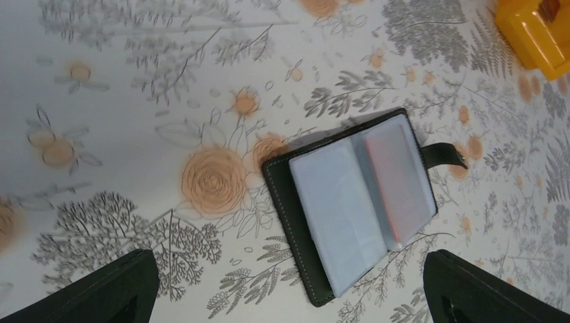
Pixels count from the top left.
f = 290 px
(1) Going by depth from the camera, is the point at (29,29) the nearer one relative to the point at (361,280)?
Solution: yes
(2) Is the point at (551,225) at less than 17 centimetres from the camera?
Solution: no
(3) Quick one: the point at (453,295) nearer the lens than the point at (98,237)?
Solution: yes
